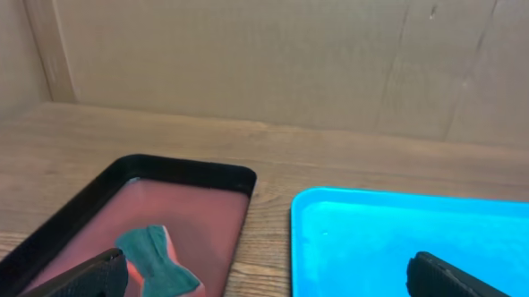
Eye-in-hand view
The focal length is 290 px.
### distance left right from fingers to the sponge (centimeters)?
Left by 7.6 cm

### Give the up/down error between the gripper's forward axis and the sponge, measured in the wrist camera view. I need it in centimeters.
Down by 12.3 cm

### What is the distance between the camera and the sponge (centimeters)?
About 23.2 cm

